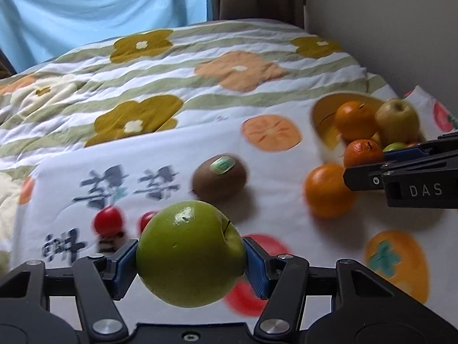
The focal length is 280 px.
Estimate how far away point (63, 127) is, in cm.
77.9
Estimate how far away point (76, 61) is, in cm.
106.6
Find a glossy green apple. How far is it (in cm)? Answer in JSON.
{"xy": [190, 253], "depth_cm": 11.4}
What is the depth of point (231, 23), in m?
1.133
